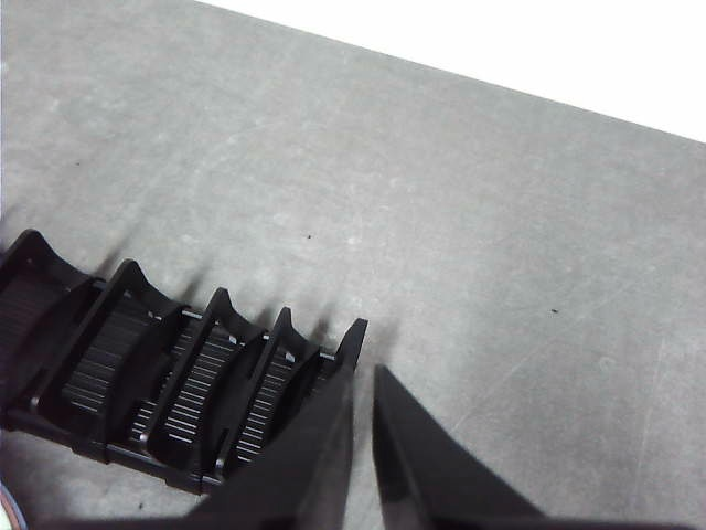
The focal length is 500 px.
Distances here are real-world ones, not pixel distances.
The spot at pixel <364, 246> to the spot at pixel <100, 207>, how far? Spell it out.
Twenty-three centimetres.
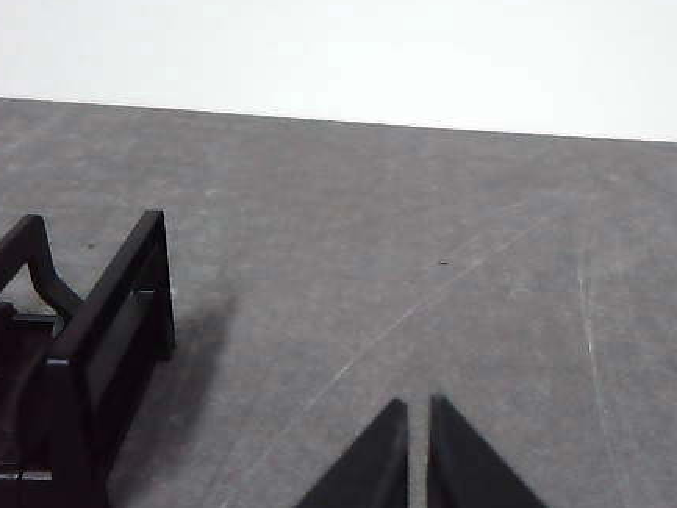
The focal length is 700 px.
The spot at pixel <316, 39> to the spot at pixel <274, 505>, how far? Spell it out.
Fifty-two centimetres.
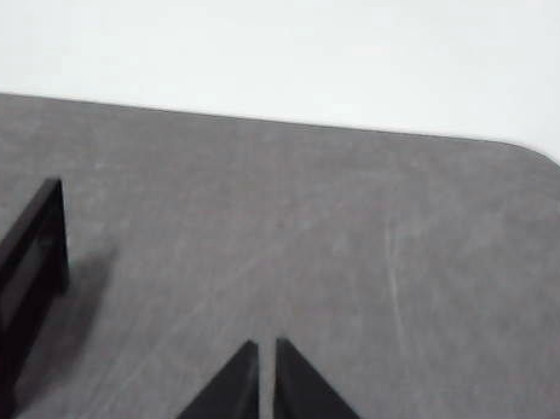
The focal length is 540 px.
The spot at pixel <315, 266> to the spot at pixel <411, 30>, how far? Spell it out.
Forty-one centimetres.
